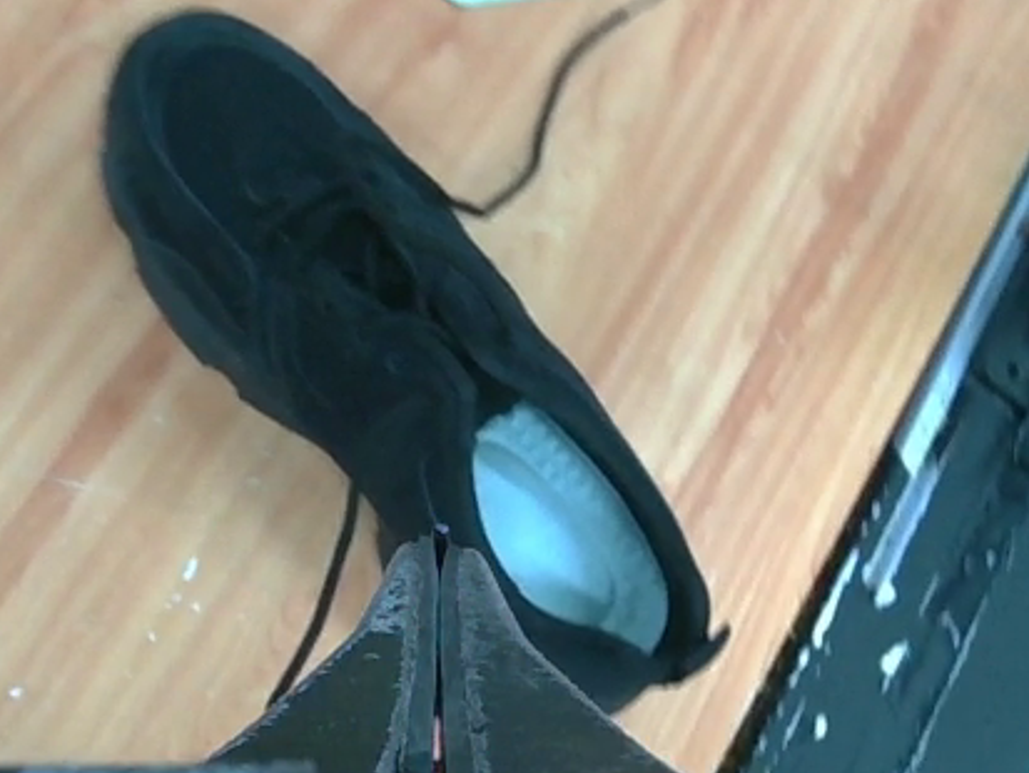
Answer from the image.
Input: In the camera's image, would moving the insole at 559,524 straight to the right head it toward the black shoe at 325,283?
Output: No.
Input: Measured horizontally, which is nearer the right border of the photo: the insole at 559,524 or the black shoe at 325,283?
Output: The insole.
Input: In a y-up frame laid over the photo, is the y component of the offset vector from the black shoe at 325,283 toward the insole at 559,524 negative or positive?
Output: Negative.
Input: After turning the picture upside down, would the black shoe at 325,283 end up nearer the top edge than the insole at 559,524?
Output: No.
